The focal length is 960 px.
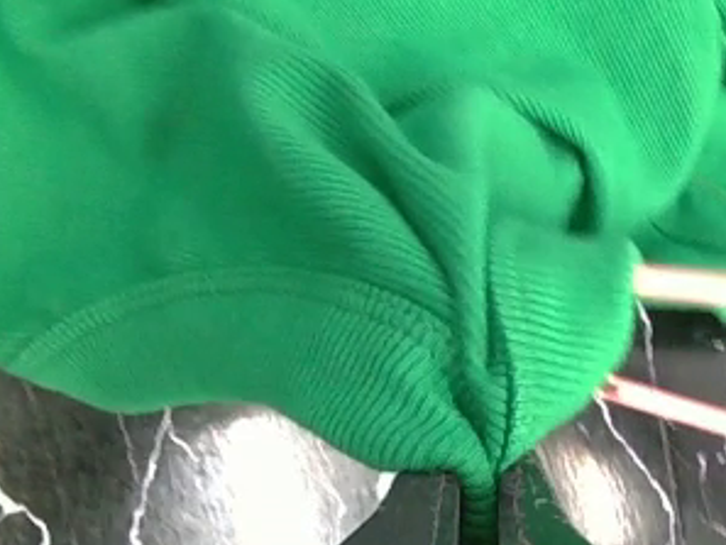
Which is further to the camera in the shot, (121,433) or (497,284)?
(121,433)

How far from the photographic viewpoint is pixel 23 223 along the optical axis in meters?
0.198

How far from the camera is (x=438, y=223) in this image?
145 mm

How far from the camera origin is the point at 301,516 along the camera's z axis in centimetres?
27.3

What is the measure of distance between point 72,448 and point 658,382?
18.5cm

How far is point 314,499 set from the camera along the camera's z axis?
27.4 cm

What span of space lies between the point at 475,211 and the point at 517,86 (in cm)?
9.1

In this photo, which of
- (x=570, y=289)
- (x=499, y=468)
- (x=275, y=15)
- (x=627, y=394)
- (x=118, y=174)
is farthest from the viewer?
(x=627, y=394)

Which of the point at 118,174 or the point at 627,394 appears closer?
the point at 118,174

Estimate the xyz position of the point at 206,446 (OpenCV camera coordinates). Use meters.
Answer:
(-0.042, 0.047, 0.265)

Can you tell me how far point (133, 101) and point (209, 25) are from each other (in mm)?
21

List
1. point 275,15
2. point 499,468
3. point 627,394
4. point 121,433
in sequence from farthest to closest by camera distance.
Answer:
1. point 627,394
2. point 121,433
3. point 275,15
4. point 499,468

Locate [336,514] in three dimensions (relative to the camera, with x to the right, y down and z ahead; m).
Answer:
(-0.007, 0.070, 0.276)

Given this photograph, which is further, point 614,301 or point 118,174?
point 118,174

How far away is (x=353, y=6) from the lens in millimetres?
228

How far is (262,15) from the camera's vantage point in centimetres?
21.3

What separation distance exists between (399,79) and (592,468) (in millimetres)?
149

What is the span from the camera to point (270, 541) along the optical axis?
0.269 meters

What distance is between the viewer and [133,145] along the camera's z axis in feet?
0.634

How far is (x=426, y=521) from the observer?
10.5 cm

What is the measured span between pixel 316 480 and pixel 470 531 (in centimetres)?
15.5

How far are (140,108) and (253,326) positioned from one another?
2.50 inches

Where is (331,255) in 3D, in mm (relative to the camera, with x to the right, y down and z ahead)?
(-4, -2, 149)
